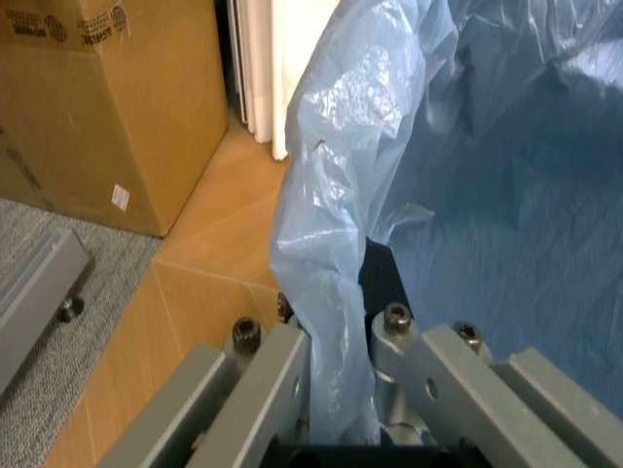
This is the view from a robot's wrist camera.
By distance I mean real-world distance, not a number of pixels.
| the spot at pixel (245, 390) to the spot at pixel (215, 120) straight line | 76.6 centimeters |
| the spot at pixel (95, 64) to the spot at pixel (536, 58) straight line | 50.6 centimeters |
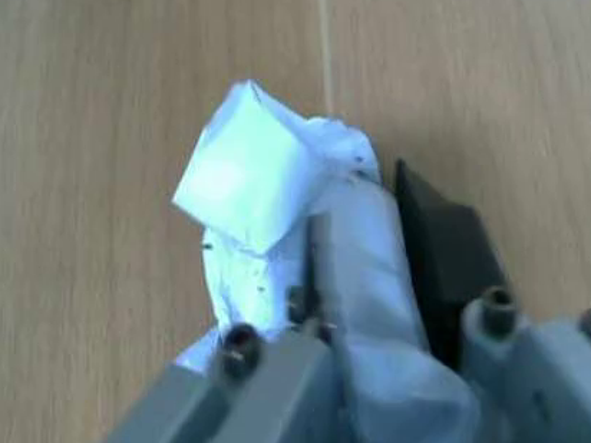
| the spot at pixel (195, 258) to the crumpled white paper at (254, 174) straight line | 4.3 centimeters |
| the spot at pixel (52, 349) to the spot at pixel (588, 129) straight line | 17.3 centimeters |
